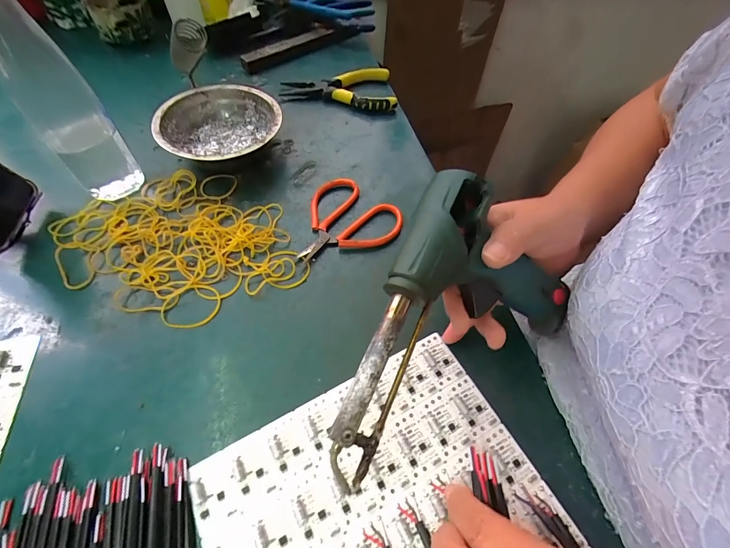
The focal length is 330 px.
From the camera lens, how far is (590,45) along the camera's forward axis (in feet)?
2.504

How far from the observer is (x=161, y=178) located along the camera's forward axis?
0.354m

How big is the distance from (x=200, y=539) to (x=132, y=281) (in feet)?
0.662

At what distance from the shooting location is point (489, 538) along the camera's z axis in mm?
162

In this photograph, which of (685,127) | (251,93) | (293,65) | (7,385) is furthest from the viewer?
(293,65)

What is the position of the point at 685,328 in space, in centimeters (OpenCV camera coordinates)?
(15.6, 2.7, 16.3)

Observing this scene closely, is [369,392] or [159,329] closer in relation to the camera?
[369,392]

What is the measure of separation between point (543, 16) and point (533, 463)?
759mm

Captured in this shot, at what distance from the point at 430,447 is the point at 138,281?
27.0cm

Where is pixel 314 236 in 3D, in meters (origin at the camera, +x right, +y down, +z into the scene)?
(-0.050, -0.037, 0.328)

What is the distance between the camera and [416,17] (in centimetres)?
60.0

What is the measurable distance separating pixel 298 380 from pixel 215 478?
0.079 meters

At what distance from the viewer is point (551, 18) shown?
0.639 meters

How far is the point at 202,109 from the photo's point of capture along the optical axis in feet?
1.247

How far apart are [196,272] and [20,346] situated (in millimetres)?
132

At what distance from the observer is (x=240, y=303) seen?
28.4 cm

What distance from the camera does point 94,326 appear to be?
10.40 inches

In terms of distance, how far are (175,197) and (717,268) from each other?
0.411 metres

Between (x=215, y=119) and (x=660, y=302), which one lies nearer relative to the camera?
(x=660, y=302)

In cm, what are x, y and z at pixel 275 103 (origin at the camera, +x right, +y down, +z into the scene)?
(-9.7, -18.5, 36.4)

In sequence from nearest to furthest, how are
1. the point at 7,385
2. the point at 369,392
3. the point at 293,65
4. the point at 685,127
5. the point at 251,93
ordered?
the point at 369,392 → the point at 685,127 → the point at 7,385 → the point at 251,93 → the point at 293,65

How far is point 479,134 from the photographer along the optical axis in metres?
0.860

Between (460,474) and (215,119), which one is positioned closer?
(460,474)
